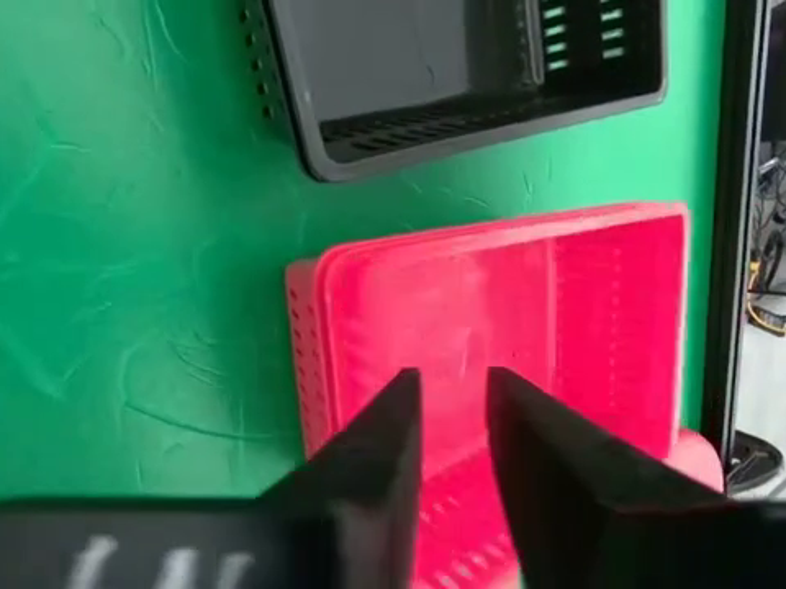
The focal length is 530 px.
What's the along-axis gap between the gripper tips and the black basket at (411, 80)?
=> Approximately 11.2 cm.
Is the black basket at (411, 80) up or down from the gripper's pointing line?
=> Up.
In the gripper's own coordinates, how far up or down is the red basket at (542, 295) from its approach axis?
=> Down: 2.5 cm.
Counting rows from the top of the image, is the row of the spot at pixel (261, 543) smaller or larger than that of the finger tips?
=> Larger.
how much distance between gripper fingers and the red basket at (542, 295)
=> Approximately 13.8 cm.
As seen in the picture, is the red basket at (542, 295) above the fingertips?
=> Yes.
